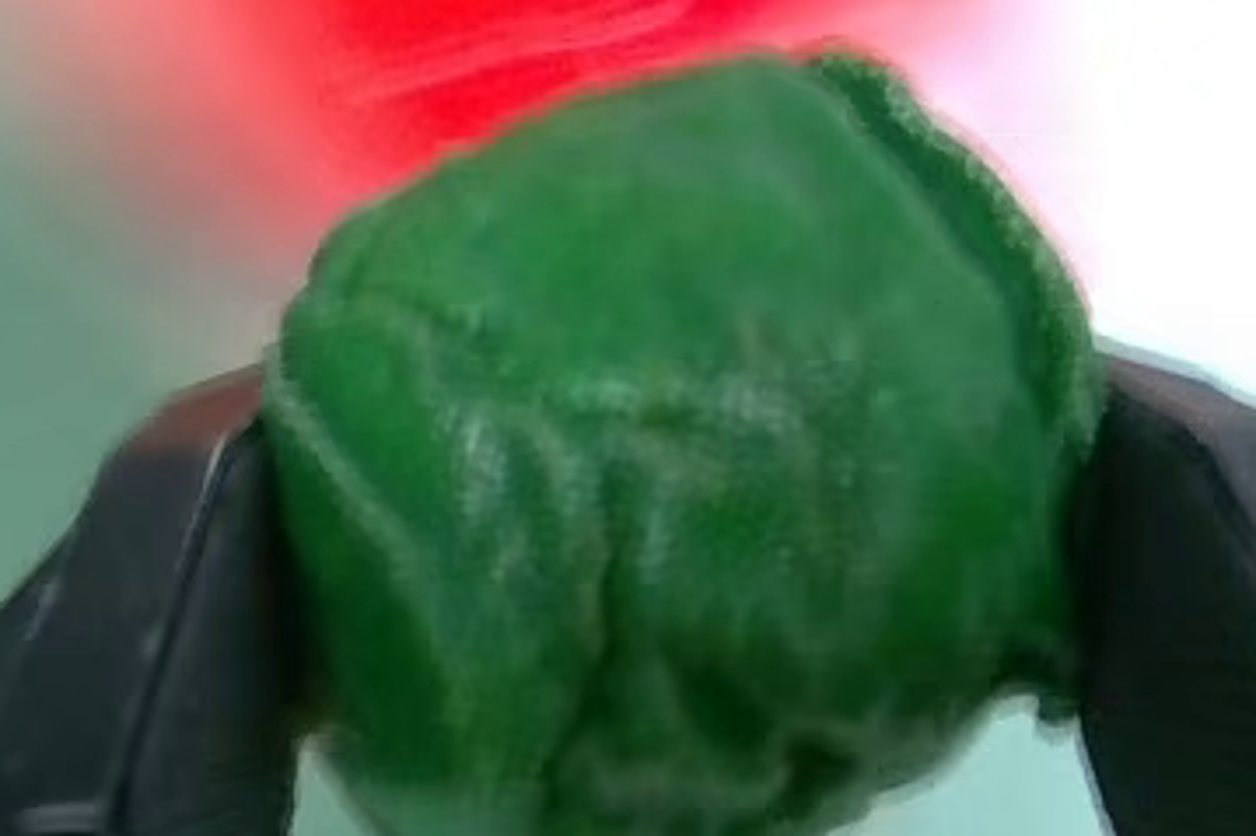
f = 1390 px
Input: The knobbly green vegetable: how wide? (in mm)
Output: 50
